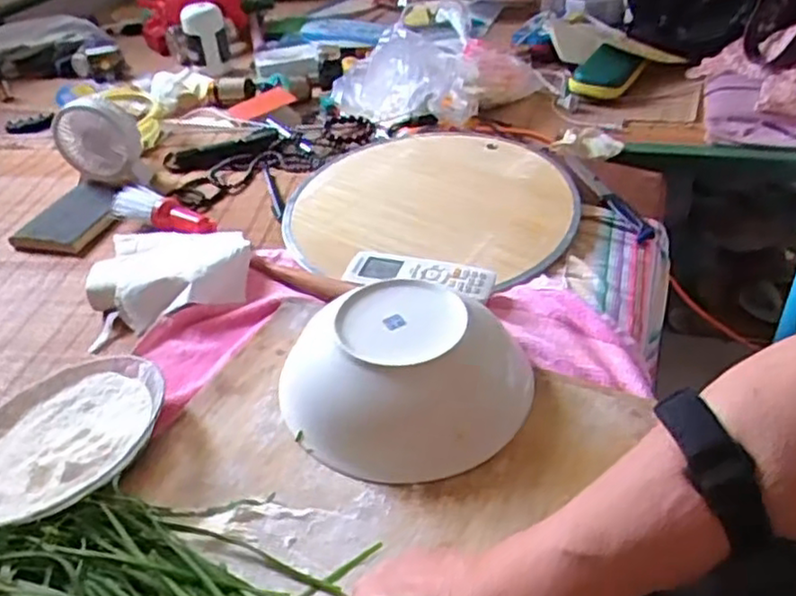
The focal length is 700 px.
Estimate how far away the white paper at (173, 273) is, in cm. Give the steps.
Edges: (85, 284), (246, 282)
Real span ≈ 17.5 cm
Span in pixels = sqrt((246 - 85)^2 + (284 - 282)^2) = 161 px
Depth = focal length * real span / span in pixels = 700 * 17.5 / 161 = 76.1 cm
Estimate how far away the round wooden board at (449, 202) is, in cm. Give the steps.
Edges: (290, 199), (580, 220)
Real span ≈ 36.2 cm
Span in pixels = sqrt((580 - 290)^2 + (220 - 199)^2) = 291 px
Depth = focal length * real span / span in pixels = 700 * 36.2 / 291 = 87.1 cm
